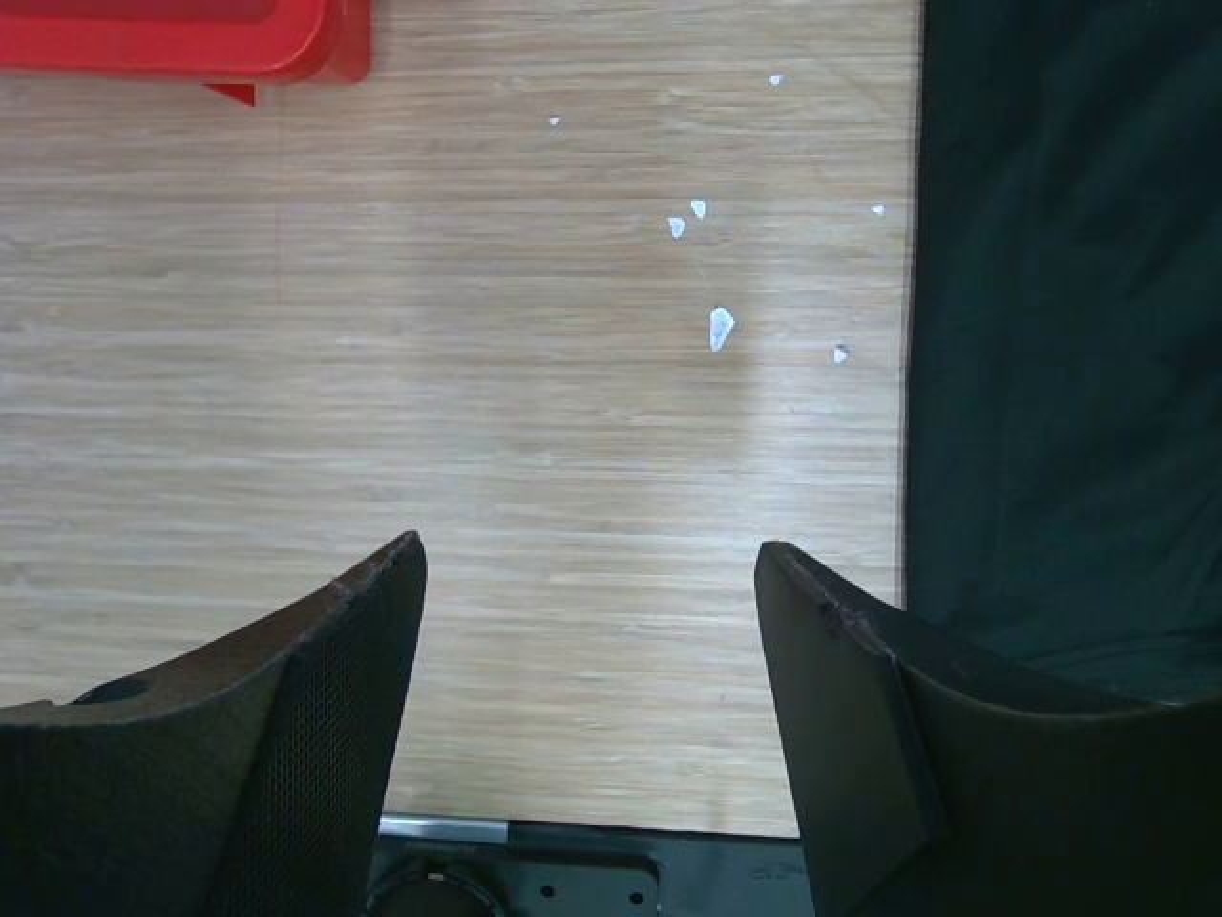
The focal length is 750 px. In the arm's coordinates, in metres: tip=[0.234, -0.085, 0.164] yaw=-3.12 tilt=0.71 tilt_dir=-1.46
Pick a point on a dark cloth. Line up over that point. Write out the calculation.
Dark cloth: pixel (1062, 514)
Spot straight below the gripper: (631, 444)
Error right in the image ≈ 0.167 m
Error up in the image ≈ -0.026 m
Image right, in the arm's axes = (cos(yaw), sin(yaw)) = (cos(-3.12), sin(-3.12)) = (-1.000, -0.022)
Image up, in the arm's axes = (-sin(yaw), cos(yaw)) = (0.022, -1.000)
Move = error right * image right + error up * image up = 0.167 * (-1.000, -0.022) + (-0.026) * (0.022, -1.000) = (-0.168, 0.022) m
Target = tip + move = (0.234, -0.085) + (-0.168, 0.022) = (0.066, -0.063) m
Distance to move = sqrt((-0.168)^2 + 0.022^2) = 0.169 m
Lined up before moving (within 0.02 m)? 0.169 >= 0.02, so no
